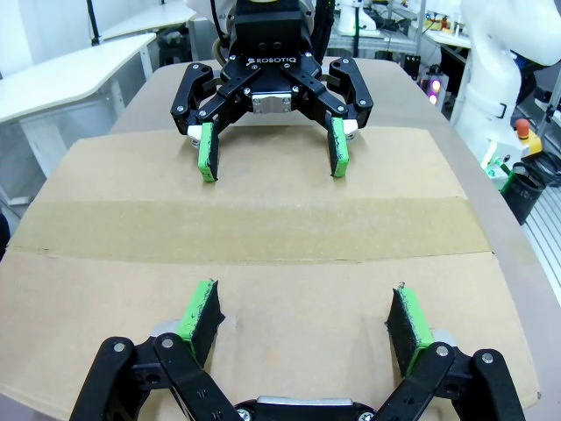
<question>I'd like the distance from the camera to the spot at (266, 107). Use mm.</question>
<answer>238 millimeters.</answer>
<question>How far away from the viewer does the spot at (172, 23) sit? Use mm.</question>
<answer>1302 millimeters.</answer>
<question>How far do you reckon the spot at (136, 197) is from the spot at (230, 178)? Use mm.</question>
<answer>69 millimeters.</answer>
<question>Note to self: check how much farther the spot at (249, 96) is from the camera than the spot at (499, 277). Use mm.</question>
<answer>82 millimeters.</answer>
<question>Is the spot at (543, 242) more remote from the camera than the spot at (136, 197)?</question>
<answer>Yes.</answer>
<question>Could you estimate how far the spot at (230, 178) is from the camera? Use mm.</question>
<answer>226 millimeters.</answer>
